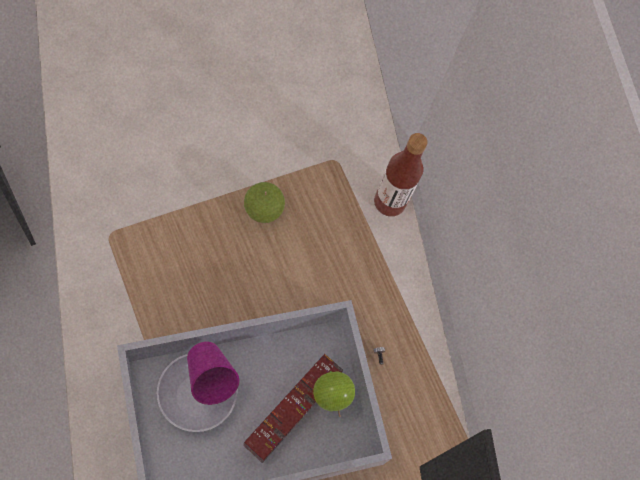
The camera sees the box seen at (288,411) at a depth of 4.5ft.
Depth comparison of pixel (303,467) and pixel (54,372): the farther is pixel (54,372).
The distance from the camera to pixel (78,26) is 5.3ft.
